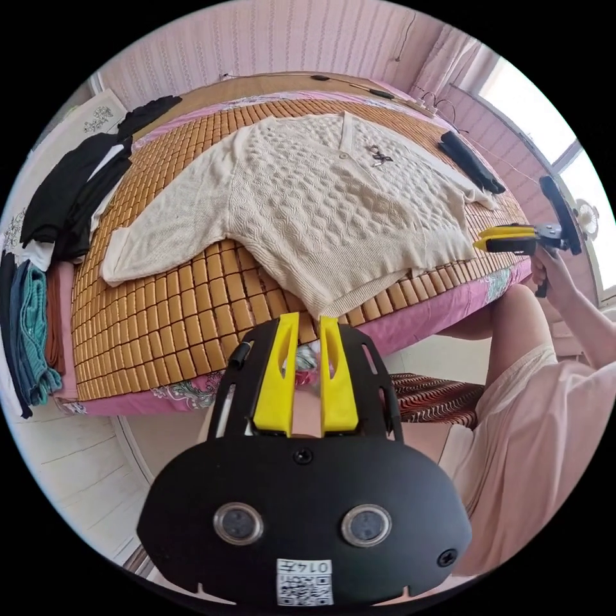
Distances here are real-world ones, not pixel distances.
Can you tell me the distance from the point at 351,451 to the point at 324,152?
470 mm

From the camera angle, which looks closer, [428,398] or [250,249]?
[250,249]

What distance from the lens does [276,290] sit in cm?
24.1

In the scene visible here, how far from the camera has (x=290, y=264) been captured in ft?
0.769

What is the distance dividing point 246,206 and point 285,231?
8.5 centimetres

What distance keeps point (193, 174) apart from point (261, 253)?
28.7 centimetres

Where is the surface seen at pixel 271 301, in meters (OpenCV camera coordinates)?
(-0.053, -0.017, 0.238)

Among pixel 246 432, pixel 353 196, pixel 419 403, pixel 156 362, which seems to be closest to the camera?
pixel 246 432

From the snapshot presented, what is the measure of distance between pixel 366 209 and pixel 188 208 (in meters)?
0.315

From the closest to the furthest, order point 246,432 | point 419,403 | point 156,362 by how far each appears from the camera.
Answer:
point 246,432 → point 156,362 → point 419,403

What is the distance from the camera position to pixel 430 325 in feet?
0.917

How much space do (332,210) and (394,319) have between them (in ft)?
0.646

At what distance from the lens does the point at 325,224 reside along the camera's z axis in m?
0.255

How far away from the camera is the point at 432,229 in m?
0.277

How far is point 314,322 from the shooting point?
23.4 cm

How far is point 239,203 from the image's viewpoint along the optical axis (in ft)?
0.817

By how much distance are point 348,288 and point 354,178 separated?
228 mm

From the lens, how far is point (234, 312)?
0.228 metres

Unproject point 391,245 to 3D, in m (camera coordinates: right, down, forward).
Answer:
(0.126, -0.107, 0.255)

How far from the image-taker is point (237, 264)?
0.241 meters

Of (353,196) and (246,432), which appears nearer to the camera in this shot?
(246,432)

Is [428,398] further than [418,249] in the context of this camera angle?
Yes

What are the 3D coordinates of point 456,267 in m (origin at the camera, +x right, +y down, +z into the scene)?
(0.283, -0.090, 0.278)
